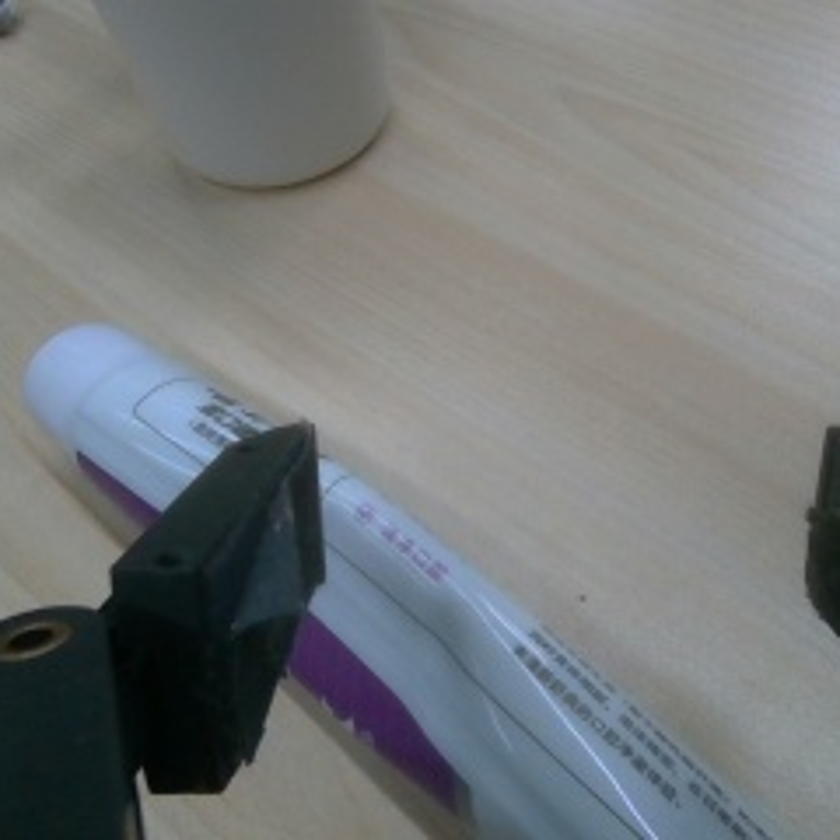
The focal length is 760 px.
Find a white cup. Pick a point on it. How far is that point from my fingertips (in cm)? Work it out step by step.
Where the fingertips would meet: pixel (555, 478), depth ≈ 11.2 cm
White cup: pixel (257, 71), depth ≈ 19.0 cm
Ahead = object depth - fingertip depth = 19.0 - 11.2 = 7.8 cm
Right of the fingertips ≈ -6.9 cm
Down from the fingertips ≈ -9.7 cm
Total distance = √(ahead² + right² + down²) = √(7.8² + (-6.9)² + (-9.7)²) = 14.2 cm
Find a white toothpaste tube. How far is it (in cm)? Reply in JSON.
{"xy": [439, 670], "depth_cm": 11.7}
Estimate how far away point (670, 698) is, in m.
0.141
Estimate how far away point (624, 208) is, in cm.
21.2
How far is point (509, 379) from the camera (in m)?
0.181
